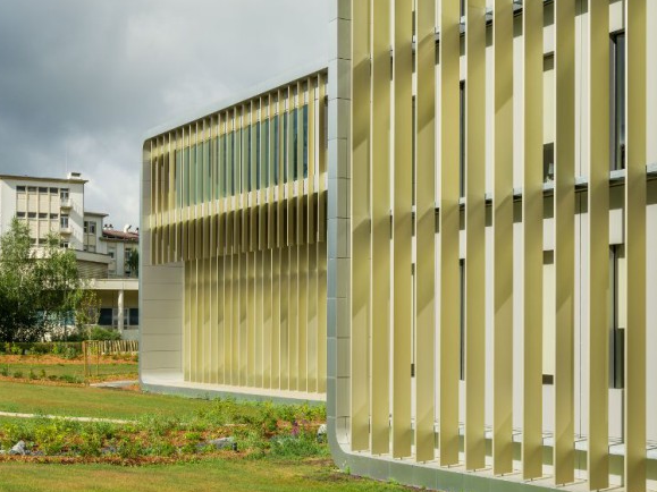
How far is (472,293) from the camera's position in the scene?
14.6m

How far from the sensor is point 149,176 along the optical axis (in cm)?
3982

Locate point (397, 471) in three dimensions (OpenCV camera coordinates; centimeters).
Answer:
(94, 306, 1525)

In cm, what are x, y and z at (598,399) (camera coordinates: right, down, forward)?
(300, 171, 1246)

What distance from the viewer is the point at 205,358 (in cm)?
3647

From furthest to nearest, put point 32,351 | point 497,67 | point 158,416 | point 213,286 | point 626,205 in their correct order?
point 32,351
point 213,286
point 158,416
point 497,67
point 626,205

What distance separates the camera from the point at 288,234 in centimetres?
3172

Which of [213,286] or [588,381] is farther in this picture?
[213,286]

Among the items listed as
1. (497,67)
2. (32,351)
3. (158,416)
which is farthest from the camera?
(32,351)

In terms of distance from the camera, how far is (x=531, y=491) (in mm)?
13011

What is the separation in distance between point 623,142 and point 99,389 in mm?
25520

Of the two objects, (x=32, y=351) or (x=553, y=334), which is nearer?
(x=553, y=334)

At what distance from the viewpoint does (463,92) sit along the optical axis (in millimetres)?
18424

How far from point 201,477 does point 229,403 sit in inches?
408

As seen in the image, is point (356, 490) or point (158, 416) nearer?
point (356, 490)

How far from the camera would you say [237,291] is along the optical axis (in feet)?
114

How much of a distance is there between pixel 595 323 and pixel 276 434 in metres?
9.43

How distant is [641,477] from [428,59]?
670 cm

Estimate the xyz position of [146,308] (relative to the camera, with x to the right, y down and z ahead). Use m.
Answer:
(-6.40, 2.22, 39.54)

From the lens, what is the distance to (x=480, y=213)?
14638mm

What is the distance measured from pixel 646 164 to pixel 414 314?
461cm

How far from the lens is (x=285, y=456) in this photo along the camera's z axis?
59.2 ft

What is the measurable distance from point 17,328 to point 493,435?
57968mm
